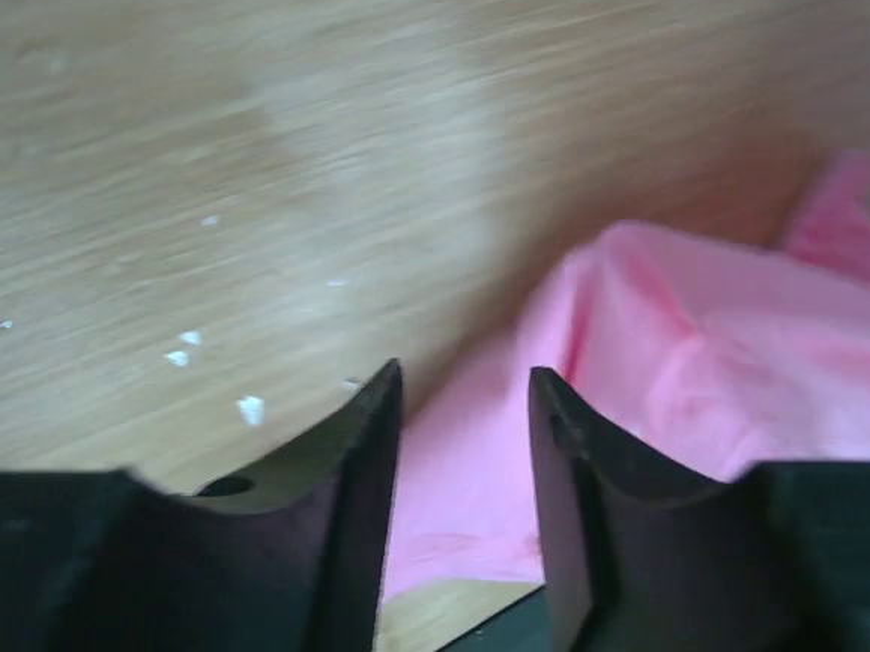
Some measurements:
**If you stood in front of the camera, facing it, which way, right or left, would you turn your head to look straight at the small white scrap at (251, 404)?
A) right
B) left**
A

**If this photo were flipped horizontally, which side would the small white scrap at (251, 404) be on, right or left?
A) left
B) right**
B

